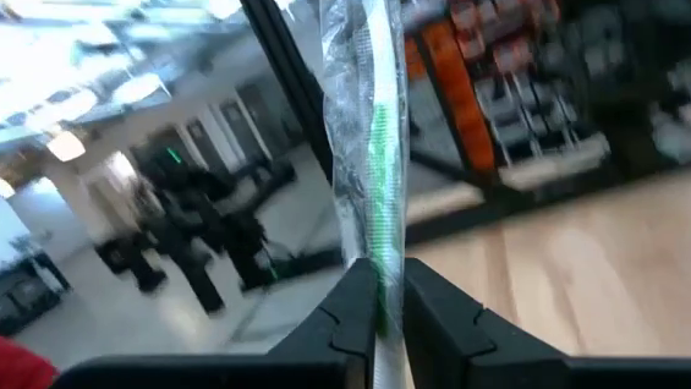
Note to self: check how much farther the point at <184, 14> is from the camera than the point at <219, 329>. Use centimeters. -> 157
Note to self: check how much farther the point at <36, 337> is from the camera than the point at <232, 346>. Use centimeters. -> 156
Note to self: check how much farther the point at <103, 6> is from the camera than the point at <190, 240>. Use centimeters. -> 344
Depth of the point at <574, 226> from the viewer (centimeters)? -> 45
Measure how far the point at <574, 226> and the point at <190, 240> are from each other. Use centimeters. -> 48
